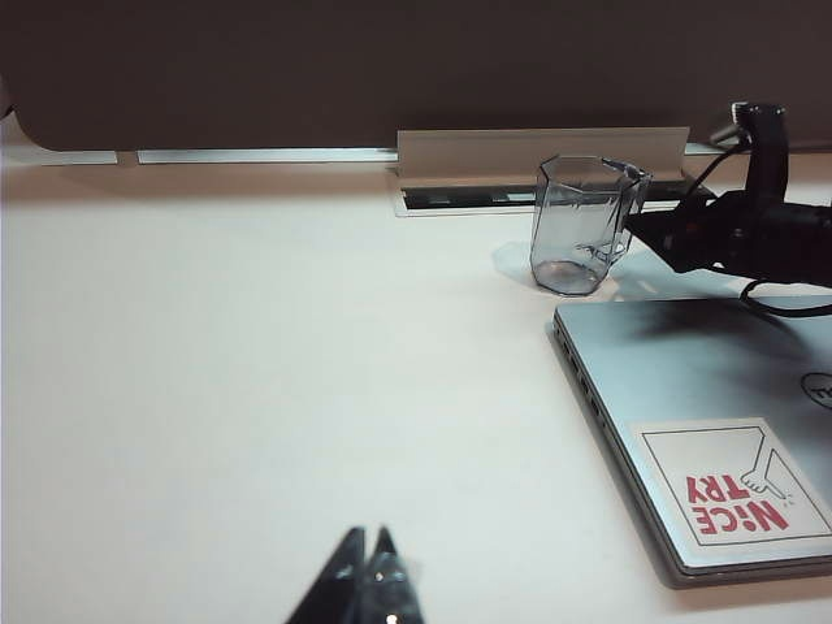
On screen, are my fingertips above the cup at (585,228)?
No.
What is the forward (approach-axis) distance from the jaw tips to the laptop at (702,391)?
Something like 25.7 cm.
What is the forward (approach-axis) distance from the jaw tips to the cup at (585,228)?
Something like 38.4 cm.
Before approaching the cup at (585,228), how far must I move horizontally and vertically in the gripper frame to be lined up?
Aligning the claw with the cup at (585,228) in gripper coordinates takes 13.3 cm to the right and 9.0 cm down.
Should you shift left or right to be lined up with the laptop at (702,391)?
Right, I think.
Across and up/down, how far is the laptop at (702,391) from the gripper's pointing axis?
Move the gripper 19.0 cm to the right and 15.8 cm down.
